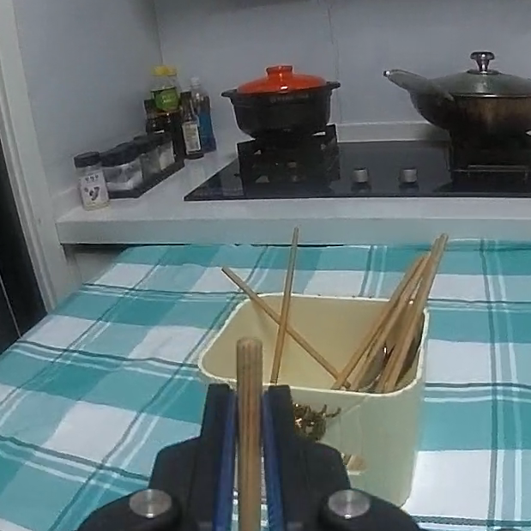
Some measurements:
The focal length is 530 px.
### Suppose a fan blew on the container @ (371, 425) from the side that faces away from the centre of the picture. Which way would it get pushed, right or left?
Left

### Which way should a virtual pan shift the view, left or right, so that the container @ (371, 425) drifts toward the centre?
Right

